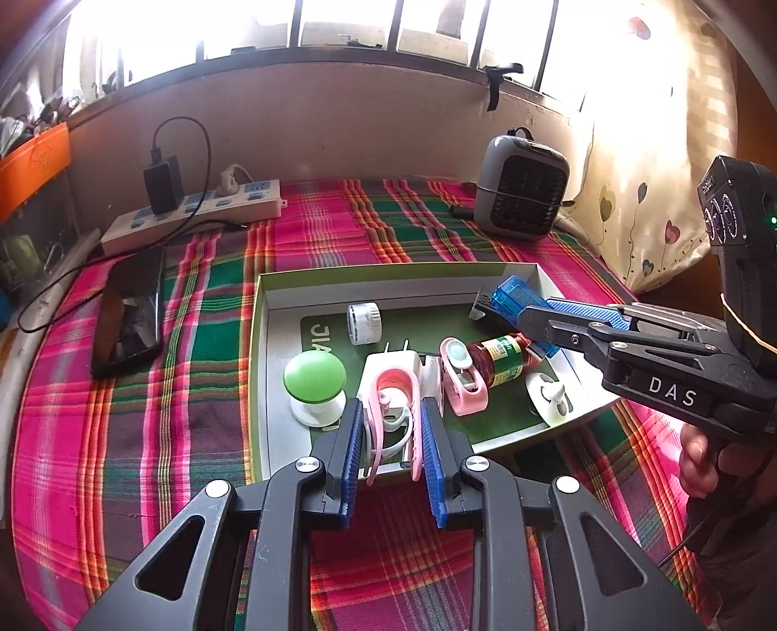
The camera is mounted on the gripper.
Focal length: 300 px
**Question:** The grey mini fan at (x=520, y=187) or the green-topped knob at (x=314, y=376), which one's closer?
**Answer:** the green-topped knob

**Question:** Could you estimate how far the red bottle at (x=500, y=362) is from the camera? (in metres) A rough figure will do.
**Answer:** Maybe 0.18 metres.

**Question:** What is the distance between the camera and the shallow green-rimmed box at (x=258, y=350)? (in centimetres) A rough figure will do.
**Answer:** The camera is 17 centimetres from the shallow green-rimmed box at (x=258, y=350).

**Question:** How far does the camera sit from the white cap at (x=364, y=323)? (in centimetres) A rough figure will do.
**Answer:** The white cap at (x=364, y=323) sits about 19 centimetres away.

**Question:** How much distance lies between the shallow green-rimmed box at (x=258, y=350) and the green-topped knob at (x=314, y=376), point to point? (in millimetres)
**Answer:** About 45 millimetres apart.

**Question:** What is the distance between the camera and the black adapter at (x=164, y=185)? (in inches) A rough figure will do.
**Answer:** That's 10 inches.

